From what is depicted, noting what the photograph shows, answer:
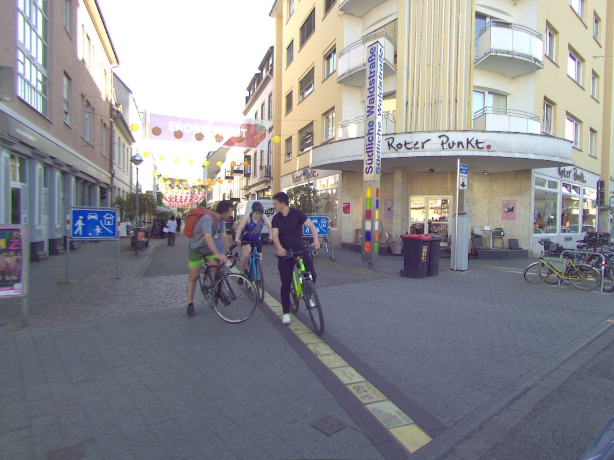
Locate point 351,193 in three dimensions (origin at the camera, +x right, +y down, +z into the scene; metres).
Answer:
(2.08, -1.65, 17.51)

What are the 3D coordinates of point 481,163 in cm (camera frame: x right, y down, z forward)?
(780, -286, 1666)

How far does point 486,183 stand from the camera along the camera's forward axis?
54.0 feet

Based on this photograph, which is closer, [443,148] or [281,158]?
[443,148]

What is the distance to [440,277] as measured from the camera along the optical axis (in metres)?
9.28

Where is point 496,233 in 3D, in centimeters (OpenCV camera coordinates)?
(832, 15, 1636)

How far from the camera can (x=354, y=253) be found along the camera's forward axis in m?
14.9

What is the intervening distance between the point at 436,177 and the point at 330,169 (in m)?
5.10

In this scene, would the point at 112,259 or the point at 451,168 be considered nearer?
the point at 112,259

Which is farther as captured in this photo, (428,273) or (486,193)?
(486,193)

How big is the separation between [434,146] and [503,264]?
4441 millimetres

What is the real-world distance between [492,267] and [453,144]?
416 centimetres

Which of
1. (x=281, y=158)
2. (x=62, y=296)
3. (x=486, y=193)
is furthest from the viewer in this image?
(x=281, y=158)

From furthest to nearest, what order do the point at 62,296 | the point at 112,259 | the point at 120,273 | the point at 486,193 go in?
the point at 486,193 → the point at 112,259 → the point at 120,273 → the point at 62,296

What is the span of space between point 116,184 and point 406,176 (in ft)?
71.5

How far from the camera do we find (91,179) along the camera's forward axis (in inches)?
790

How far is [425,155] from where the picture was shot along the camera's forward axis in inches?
532

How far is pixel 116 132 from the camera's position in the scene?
1108 inches

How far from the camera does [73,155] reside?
1594 centimetres

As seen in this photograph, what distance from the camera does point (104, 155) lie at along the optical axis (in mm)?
23246

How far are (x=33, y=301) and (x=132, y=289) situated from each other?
1452 millimetres

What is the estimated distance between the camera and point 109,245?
17.7 metres

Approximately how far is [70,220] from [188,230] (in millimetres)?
4230
